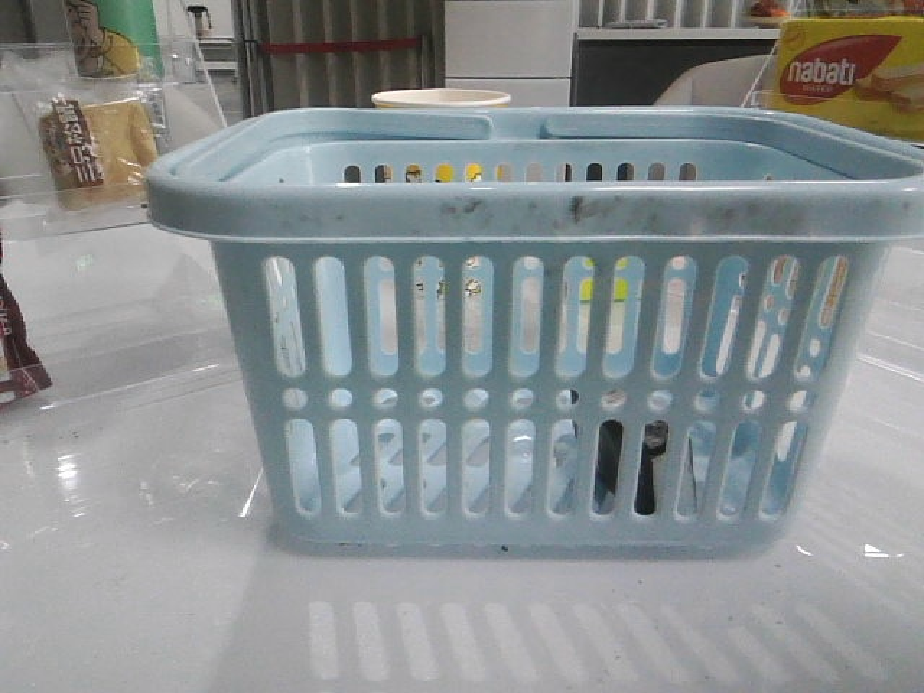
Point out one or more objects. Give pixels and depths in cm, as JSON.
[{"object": "packaged bread in clear wrapper", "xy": [100, 155], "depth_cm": 53.5}, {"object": "dark tissue pack", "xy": [644, 503], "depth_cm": 32.6}, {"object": "yellow popcorn paper cup", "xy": [439, 98], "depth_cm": 68.1}, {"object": "yellow nabati wafer box", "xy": [862, 74], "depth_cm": 59.1}, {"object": "grey armchair", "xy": [745, 81], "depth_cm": 165.7}, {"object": "green cartoon drink bottle", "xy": [109, 38], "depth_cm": 56.1}]
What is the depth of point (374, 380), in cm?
29.4
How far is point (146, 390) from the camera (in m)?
0.496
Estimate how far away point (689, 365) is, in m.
0.288
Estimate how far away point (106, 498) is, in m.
0.382
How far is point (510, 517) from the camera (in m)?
0.325
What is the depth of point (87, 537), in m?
0.353
